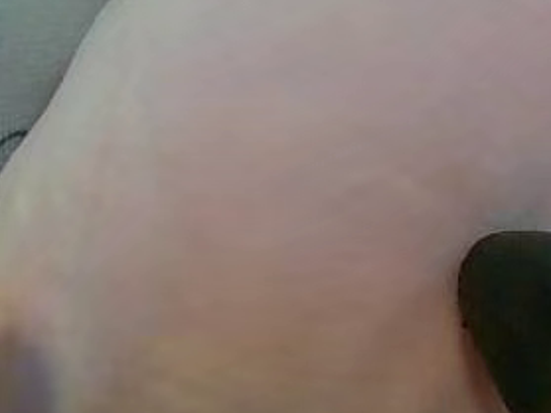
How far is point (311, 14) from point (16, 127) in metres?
0.088

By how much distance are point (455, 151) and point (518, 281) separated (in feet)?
0.077

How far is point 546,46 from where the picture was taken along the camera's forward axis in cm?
11.6

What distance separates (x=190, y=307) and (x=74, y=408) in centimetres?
2.5

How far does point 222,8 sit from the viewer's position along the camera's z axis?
0.419ft

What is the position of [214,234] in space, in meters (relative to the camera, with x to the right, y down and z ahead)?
(-0.009, 0.004, 0.114)

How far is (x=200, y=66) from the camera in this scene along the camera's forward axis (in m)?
0.123

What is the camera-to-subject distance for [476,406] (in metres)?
0.116

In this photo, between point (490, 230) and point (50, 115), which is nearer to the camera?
point (490, 230)

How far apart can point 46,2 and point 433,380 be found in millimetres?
130

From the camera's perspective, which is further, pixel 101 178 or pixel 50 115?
pixel 50 115

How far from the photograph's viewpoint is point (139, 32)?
0.137m

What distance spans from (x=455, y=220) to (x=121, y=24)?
0.228ft

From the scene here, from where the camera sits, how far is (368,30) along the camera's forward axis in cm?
11.5

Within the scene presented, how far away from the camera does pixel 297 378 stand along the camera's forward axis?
0.115 m

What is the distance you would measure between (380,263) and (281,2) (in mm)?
41

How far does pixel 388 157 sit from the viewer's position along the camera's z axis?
0.112 m

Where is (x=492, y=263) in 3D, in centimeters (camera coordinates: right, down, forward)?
(2.5, 0.7, 10.0)

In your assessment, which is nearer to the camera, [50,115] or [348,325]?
[348,325]

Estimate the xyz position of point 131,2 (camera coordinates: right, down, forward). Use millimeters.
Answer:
(-27, -38, 147)

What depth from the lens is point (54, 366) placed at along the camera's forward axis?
120 millimetres
